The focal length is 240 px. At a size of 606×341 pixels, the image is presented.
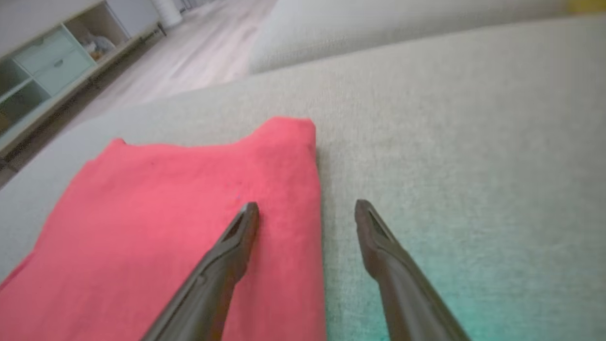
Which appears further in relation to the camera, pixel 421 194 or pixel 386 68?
pixel 386 68

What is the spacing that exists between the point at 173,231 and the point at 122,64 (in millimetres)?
2991

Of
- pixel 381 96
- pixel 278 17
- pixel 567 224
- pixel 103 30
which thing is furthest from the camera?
pixel 103 30

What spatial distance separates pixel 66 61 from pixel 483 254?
2.460 meters

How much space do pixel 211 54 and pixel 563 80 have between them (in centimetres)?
190.1

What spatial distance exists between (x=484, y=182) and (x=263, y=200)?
0.111m

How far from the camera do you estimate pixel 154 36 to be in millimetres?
2760

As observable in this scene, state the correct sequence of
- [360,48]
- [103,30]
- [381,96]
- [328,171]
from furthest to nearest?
[103,30]
[360,48]
[381,96]
[328,171]

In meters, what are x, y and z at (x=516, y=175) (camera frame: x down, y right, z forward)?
(0.002, 0.107, 0.117)

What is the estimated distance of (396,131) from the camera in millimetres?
159

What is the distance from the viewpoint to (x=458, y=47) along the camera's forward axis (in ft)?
0.730

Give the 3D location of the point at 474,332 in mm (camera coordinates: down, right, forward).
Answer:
(60, 64, 82)

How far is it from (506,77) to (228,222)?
21.0 centimetres

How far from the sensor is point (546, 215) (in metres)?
0.101

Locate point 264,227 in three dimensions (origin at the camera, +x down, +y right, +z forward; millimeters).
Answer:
(25, -17, 103)

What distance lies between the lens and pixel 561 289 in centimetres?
8.3

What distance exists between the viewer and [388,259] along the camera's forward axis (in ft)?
0.242

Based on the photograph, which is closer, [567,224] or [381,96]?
[567,224]

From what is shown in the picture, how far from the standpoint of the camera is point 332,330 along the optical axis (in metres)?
0.095

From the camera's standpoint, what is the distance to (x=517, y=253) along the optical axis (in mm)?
95

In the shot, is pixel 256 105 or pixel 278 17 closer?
pixel 256 105

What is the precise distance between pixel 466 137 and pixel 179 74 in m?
1.844

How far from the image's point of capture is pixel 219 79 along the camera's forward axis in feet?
4.481
